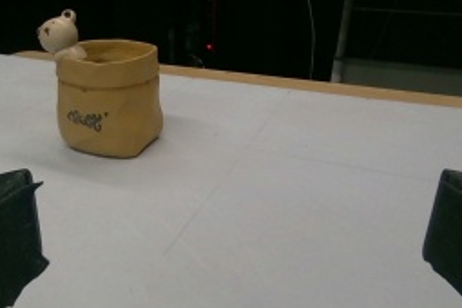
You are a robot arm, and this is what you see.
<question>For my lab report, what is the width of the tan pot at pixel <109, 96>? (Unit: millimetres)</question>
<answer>I'd put it at 76 mm.</answer>
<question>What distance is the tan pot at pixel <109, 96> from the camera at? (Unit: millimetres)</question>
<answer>The depth is 284 mm.</answer>
